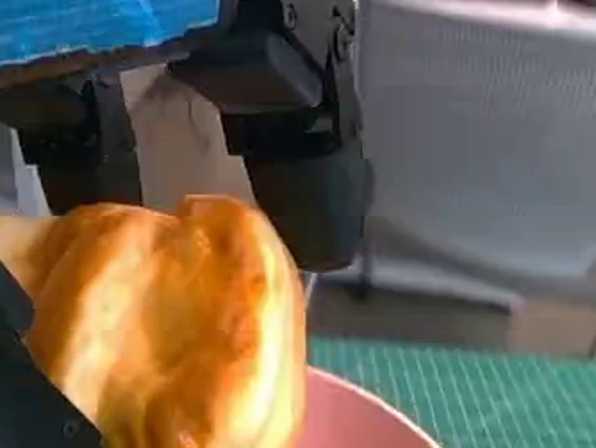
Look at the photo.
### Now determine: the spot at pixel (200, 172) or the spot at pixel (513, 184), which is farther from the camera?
The spot at pixel (200, 172).

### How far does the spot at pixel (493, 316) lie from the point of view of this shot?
Approximately 1712mm.

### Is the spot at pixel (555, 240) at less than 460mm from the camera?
No.

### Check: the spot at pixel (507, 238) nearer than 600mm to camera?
No.

